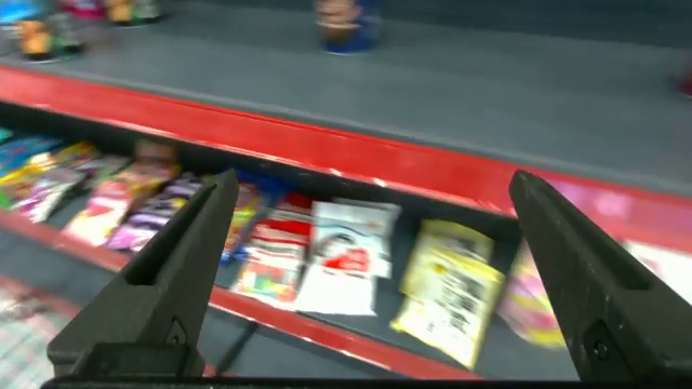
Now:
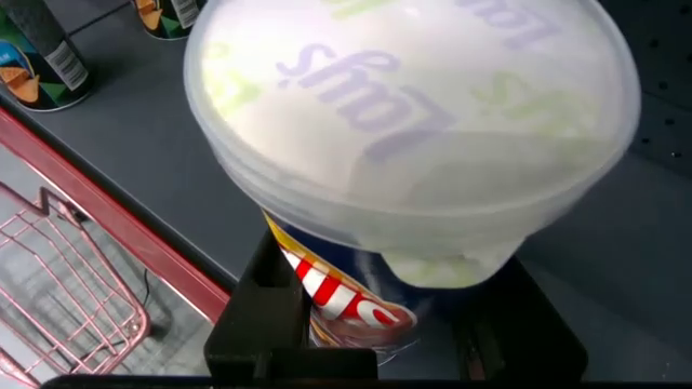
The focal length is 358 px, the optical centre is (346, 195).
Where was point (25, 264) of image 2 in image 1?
out of view
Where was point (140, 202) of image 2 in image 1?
[133, 85]
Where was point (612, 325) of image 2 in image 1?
[444, 76]
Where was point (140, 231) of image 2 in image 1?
[137, 95]
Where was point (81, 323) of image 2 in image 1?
out of view
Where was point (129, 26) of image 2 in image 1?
[104, 32]
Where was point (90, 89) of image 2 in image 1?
[83, 54]
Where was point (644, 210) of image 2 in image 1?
[455, 43]
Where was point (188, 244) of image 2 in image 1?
[172, 93]
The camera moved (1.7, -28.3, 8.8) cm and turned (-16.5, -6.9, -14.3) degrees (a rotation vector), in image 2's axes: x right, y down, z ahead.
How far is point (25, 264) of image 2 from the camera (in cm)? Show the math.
In image 1: out of view, so can't triangulate
Estimated depth ≈ 109.5 cm
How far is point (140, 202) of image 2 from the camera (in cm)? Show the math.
In image 1: (133, 85)
Lens distortion: small
With the camera's turn undone = (133, 85) rotated by (16.5, 6.9, 14.3) degrees = (208, -83)
Parallax in y = -83 - 202 = -285 px
Pixels from centre = -83 - 195 = -278 px
Depth = (focal length · move down - pixels from centre · move ahead) / parallax = (358 · (-28.3) - (-278) · 8.8) / (-285) = (-10131.4 - (-2446.4)) / (-285) = -7685 / (-285) = 27.0 cm
